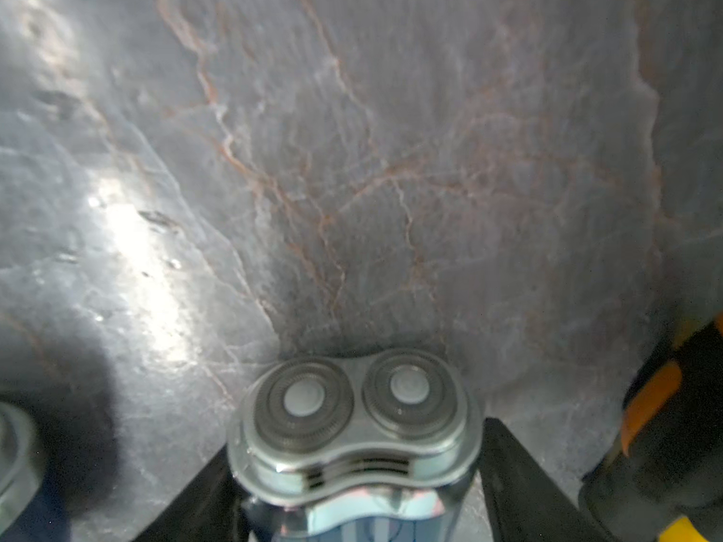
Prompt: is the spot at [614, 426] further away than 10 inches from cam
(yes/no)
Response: No.

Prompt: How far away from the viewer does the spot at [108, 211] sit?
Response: About 2.5 inches.

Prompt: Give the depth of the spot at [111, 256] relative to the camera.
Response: About 2.7 inches.

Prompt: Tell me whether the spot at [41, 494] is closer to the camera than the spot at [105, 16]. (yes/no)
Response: No.

